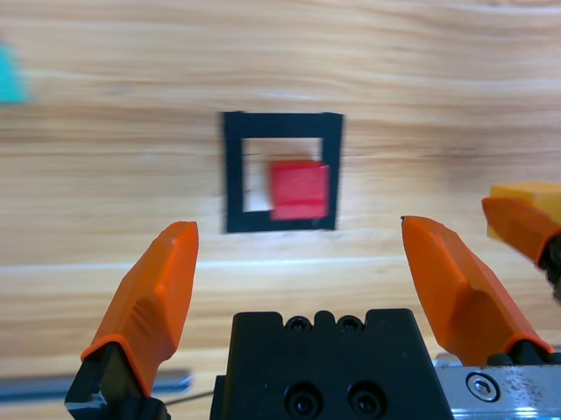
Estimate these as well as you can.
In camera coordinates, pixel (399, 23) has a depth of 26.8 cm.
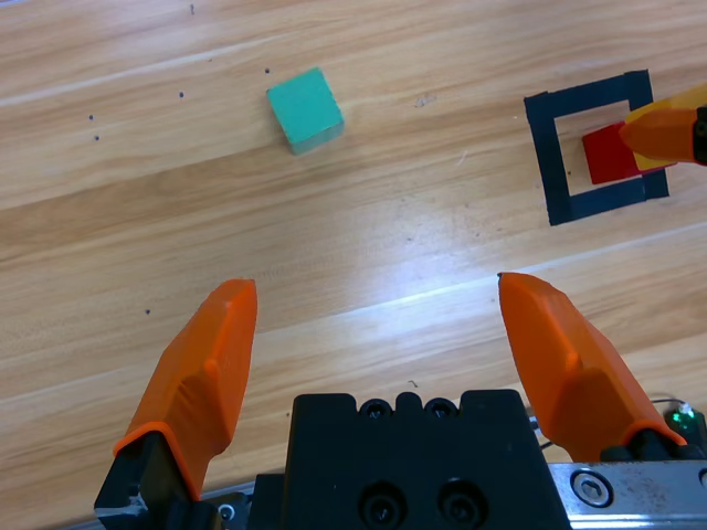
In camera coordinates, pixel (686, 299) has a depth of 35.6 cm.
